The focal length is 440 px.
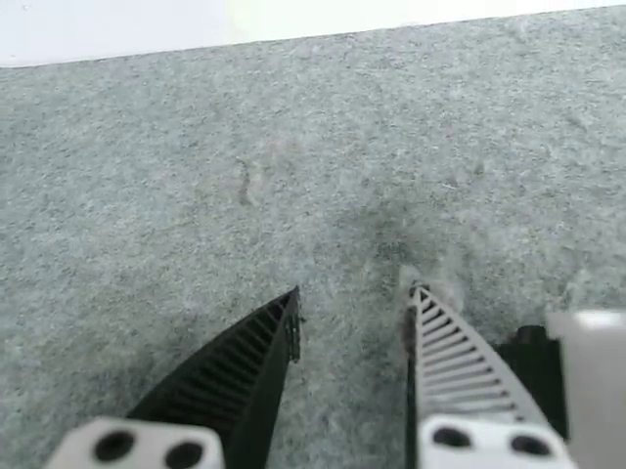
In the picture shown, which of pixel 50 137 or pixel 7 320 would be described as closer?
pixel 7 320

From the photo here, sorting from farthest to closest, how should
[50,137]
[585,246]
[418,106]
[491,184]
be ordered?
[50,137], [418,106], [491,184], [585,246]

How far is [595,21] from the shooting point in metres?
0.370

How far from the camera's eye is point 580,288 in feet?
0.683

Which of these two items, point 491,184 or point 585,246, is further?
point 491,184

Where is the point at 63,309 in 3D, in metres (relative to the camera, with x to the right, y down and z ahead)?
(-0.135, 0.040, 0.240)

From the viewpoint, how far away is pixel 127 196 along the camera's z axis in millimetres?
296

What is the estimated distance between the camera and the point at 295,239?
252 mm

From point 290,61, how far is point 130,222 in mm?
208

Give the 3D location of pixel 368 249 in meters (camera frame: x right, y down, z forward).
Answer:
(0.030, 0.007, 0.240)

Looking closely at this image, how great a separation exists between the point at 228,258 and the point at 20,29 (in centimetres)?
38.0

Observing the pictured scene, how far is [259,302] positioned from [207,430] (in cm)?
14.4

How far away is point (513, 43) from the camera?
14.27 inches

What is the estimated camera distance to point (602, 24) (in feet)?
1.199

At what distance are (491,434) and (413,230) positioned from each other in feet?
0.575

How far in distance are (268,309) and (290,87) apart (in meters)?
0.276

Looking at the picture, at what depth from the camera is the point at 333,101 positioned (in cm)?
34.1

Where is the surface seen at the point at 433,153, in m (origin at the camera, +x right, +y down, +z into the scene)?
(0.078, -0.053, 0.286)

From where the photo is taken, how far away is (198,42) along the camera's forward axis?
43.5 cm

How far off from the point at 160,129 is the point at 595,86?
32.0cm

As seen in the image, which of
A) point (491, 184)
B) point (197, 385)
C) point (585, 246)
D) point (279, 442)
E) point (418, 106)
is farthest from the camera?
point (418, 106)

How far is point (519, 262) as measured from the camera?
22.2 centimetres

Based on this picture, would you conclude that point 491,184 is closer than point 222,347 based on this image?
No
